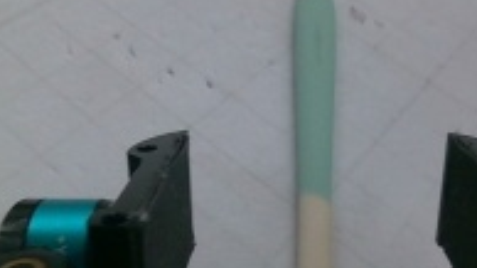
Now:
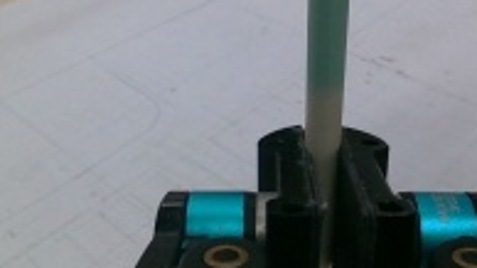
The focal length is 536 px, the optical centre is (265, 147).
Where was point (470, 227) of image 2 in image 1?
on the gripper
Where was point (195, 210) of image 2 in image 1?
on the gripper
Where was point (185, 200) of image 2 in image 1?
on the gripper
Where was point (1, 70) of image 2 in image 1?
out of view
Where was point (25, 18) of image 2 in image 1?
out of view
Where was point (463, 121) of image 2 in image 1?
out of view
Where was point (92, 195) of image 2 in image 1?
out of view
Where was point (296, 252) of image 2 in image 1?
on the gripper
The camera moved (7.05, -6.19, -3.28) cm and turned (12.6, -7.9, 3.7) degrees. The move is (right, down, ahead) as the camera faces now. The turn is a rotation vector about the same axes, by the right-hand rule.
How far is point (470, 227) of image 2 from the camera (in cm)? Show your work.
Match in image 1: it moves with the camera, so can't triangulate
Depth ≈ 8.0 cm
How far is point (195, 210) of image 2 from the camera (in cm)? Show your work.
Match in image 1: it moves with the camera, so can't triangulate
Depth ≈ 8.7 cm
